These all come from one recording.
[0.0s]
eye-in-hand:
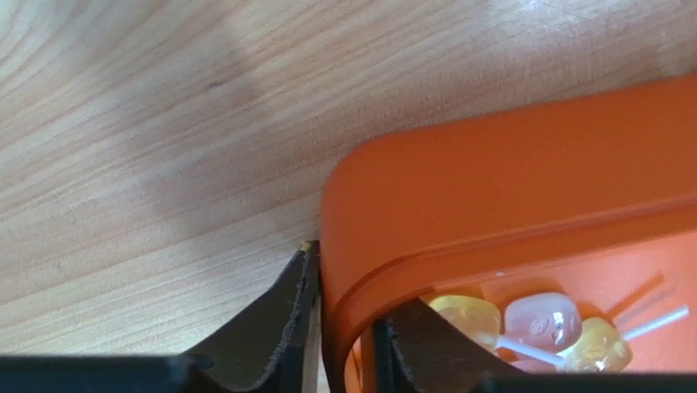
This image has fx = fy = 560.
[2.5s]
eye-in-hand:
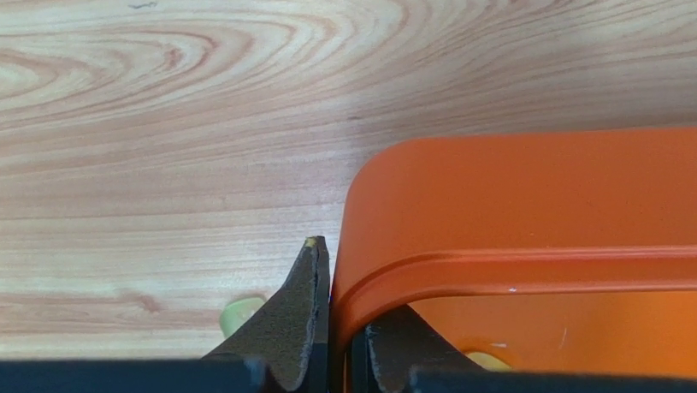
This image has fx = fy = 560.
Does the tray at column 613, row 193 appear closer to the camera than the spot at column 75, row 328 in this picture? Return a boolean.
true

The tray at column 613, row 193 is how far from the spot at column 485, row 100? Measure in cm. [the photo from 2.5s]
around 13.5 cm

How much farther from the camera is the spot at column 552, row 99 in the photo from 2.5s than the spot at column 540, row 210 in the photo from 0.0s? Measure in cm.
12.3 cm

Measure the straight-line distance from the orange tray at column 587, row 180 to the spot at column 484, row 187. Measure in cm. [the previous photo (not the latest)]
around 2.0 cm

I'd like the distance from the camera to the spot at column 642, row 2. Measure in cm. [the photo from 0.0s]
around 13.0 cm

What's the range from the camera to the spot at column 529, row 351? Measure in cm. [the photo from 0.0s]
around 16.9 cm

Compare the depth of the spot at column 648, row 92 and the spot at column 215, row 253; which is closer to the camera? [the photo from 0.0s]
the spot at column 648, row 92

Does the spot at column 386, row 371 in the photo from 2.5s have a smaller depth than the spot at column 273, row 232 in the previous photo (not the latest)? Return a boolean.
true

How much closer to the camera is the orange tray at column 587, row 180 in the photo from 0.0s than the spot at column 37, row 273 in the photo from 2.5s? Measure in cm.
15.7 cm

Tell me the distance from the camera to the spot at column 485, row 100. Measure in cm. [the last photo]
around 23.2 cm

